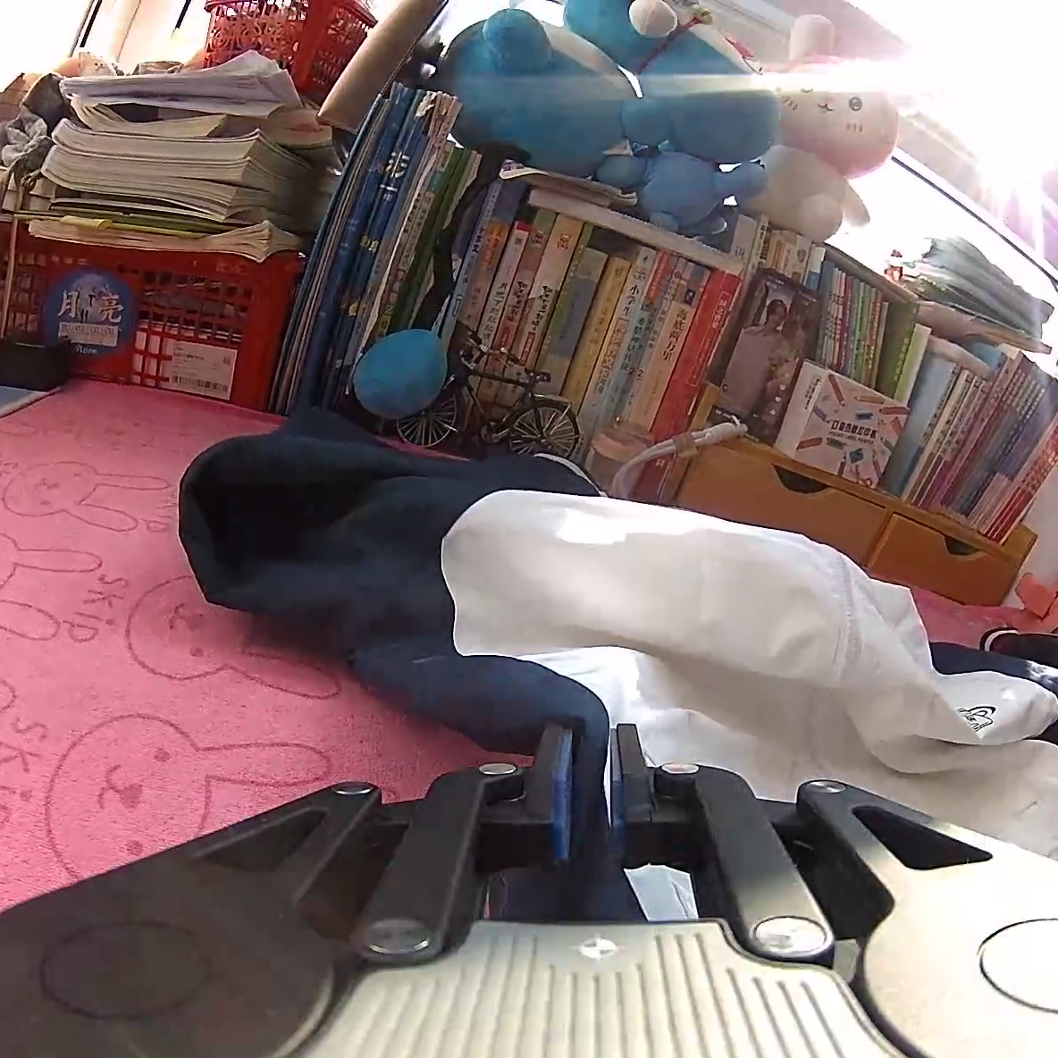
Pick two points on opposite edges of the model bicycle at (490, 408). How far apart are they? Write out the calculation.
True span ≈ 8.4 cm
Edges: (487, 445), (495, 350)
Span in pixels = √((495 − 487)² + (445 − 350)²) = 95 px
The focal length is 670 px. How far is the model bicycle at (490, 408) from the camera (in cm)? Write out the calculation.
Depth = focal length × true span ÷ span in pixels = 670 × 8.4 ÷ 95 = 59.2 cm
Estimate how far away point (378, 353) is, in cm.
47.7
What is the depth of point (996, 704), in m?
0.35
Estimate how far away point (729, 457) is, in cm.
60.7
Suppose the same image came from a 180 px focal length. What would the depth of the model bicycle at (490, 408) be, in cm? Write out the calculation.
Depth = focal length × true span ÷ span in pixels = 180 × 8.4 ÷ 95 = 15.9 cm
